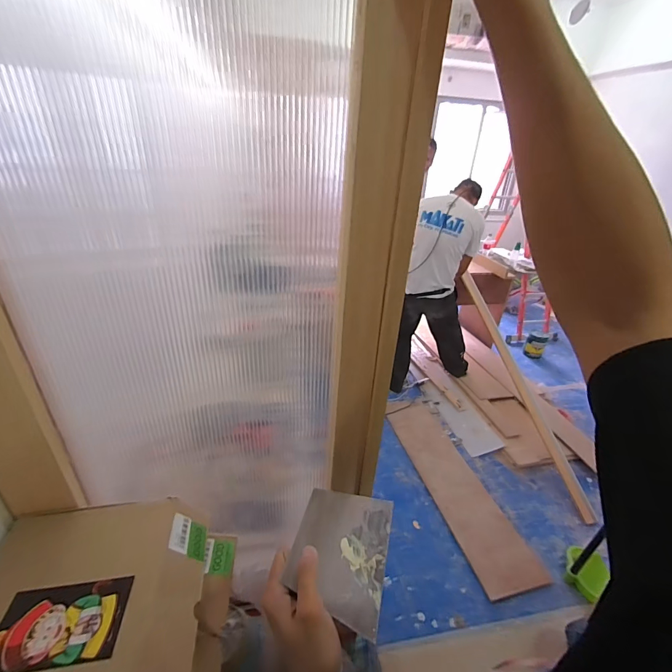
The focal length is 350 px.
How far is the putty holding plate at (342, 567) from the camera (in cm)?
38.4
